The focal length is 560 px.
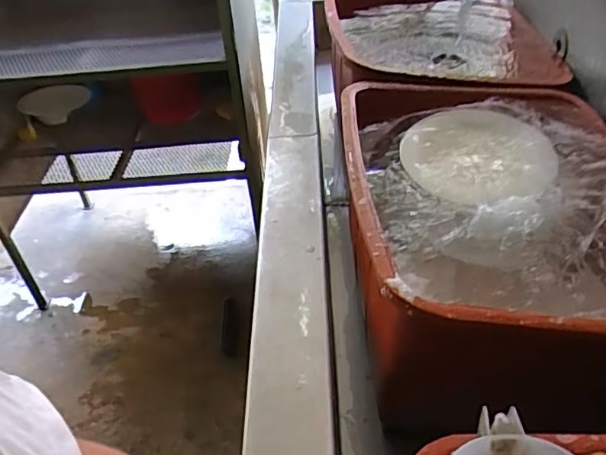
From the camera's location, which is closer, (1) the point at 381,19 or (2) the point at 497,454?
(2) the point at 497,454

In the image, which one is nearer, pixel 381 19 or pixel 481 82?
pixel 481 82

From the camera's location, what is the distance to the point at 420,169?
2.835ft

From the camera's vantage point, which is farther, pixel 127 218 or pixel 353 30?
pixel 127 218

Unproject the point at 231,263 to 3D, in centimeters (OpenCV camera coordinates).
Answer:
(-24.0, 12.2, 189.2)

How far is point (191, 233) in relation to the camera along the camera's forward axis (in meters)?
2.124

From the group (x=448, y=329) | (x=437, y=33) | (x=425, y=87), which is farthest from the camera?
(x=437, y=33)

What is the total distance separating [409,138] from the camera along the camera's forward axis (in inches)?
36.00

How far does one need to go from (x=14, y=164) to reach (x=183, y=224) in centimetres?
63.2

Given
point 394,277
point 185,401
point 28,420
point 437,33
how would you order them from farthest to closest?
point 185,401, point 437,33, point 394,277, point 28,420

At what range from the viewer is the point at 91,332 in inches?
68.29

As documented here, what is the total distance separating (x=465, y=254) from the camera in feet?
2.377

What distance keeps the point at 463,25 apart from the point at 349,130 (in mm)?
396

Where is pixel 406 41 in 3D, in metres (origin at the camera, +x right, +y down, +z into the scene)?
(0.218, -0.391, 1.186)

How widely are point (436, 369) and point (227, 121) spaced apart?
3.884 ft

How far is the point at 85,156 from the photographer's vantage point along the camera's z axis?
164.1 centimetres

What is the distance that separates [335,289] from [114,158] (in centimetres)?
90.5

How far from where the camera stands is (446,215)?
30.62 inches

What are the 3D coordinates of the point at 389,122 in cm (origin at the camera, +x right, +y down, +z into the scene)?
(14.4, -17.5, 93.8)

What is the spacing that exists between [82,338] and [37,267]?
381mm

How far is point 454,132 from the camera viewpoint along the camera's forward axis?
93.2 centimetres

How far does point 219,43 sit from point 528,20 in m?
0.763

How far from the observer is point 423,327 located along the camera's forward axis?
0.707 metres
